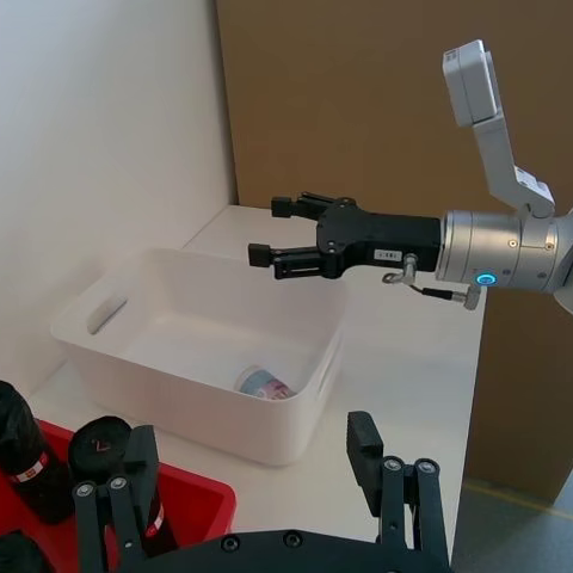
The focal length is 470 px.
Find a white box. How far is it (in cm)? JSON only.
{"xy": [160, 339], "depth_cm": 64.6}
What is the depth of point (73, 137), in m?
0.59
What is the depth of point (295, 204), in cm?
43.5
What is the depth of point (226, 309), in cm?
63.1
